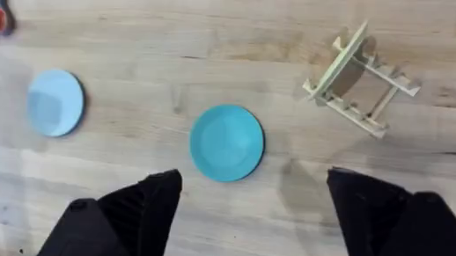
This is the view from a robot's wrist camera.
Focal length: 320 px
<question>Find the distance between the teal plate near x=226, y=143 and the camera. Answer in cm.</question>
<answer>48.0 cm.</answer>
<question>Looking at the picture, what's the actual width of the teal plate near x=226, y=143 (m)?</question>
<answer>0.116 m.</answer>
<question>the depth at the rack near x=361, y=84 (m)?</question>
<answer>0.440 m.</answer>
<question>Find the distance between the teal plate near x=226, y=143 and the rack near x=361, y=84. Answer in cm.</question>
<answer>20.7 cm.</answer>
